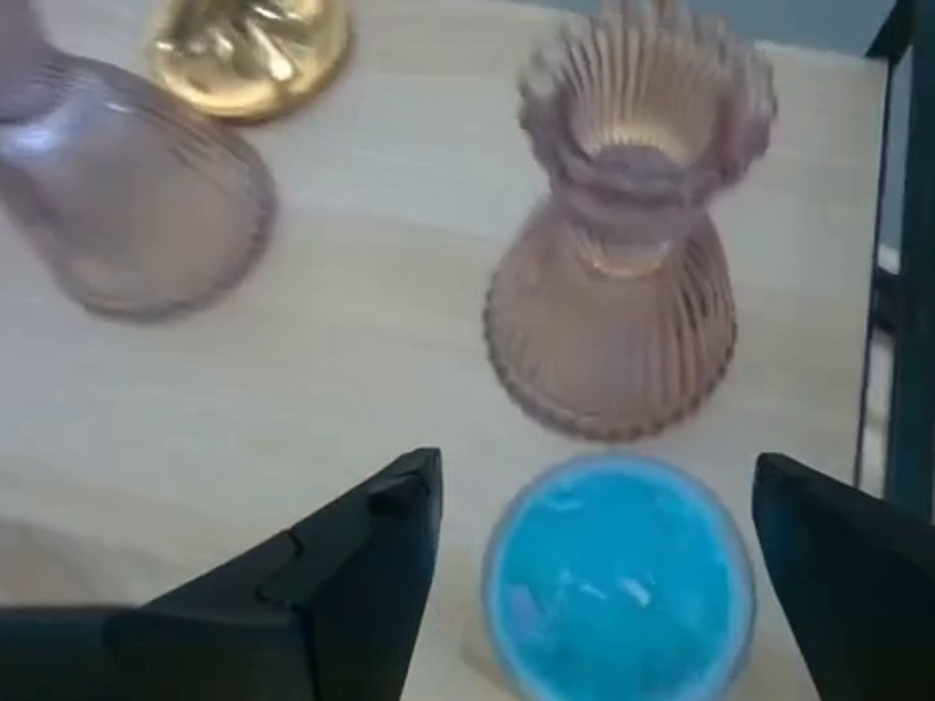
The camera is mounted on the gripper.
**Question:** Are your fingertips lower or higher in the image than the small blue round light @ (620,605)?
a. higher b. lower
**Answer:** a

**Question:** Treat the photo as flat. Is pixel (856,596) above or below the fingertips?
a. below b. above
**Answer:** a

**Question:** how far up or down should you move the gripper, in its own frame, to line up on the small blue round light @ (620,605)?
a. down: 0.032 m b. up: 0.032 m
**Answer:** a

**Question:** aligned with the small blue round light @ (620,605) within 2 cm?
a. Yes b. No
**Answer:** b

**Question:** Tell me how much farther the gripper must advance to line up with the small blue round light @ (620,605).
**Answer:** 0.006 m.

